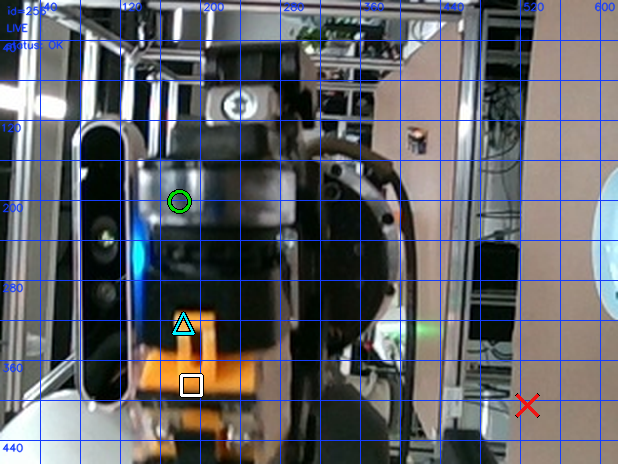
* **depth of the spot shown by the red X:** 135.2 centimetres.
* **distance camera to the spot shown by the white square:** 16.6 centimetres.
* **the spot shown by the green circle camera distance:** 16.8 centimetres.
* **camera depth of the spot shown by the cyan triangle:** 16.6 centimetres.
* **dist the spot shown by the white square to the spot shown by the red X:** 127.5 centimetres.
